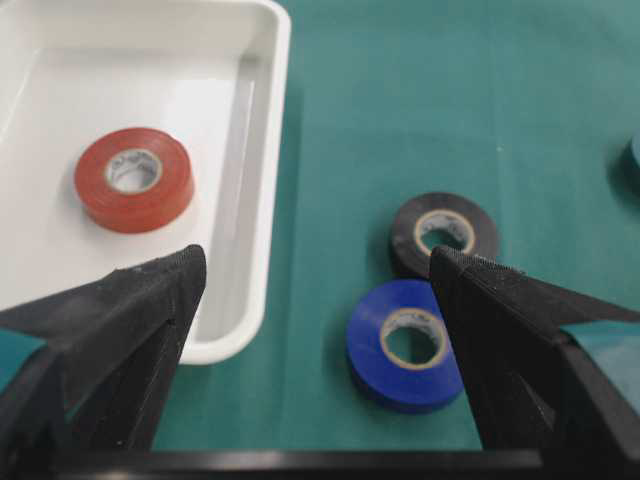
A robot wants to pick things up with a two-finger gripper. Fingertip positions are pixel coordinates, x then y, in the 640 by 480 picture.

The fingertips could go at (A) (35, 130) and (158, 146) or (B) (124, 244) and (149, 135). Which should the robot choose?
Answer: B

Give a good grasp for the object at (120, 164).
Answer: [[70, 207], [203, 167]]

